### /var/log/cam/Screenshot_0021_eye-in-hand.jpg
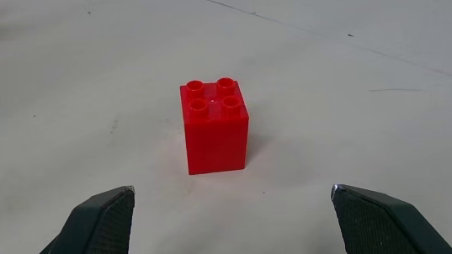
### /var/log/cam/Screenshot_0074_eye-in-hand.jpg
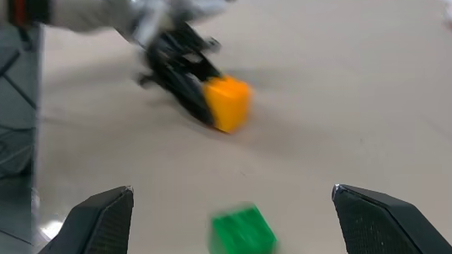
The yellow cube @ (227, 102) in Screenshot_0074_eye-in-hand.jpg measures 4.0 cm across.
